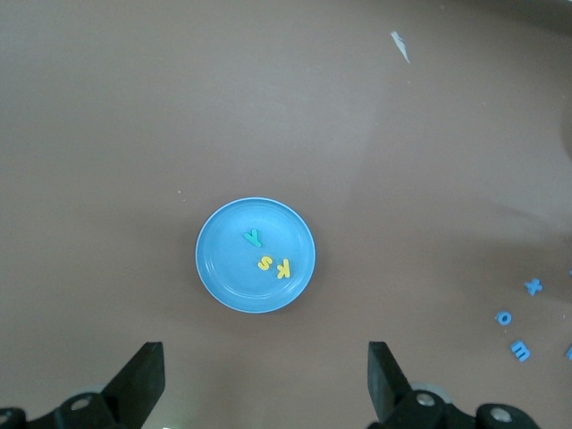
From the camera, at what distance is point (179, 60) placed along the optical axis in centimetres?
54.4

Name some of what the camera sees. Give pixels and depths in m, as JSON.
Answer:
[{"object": "blue plate", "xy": [223, 267], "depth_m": 0.595}]

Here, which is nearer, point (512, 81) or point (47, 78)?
point (47, 78)

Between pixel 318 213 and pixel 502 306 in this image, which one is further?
pixel 502 306

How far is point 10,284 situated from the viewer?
589 millimetres

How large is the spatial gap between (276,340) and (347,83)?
18.13 inches

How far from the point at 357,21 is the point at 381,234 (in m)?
0.35

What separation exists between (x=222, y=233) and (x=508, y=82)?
541 millimetres

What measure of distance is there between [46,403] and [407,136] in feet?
2.63

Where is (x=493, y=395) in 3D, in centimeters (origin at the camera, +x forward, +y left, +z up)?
(66.8, -39.9, -34.5)

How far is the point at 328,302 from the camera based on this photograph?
620 millimetres

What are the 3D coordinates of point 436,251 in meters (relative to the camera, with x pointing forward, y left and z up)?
(0.615, -0.263, -0.059)

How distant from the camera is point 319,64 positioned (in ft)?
1.82

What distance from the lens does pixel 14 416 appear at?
97 mm

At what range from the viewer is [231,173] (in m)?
0.58

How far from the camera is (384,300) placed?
2.049ft

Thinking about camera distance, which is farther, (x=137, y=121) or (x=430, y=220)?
(x=430, y=220)

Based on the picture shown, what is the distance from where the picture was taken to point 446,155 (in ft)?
1.93
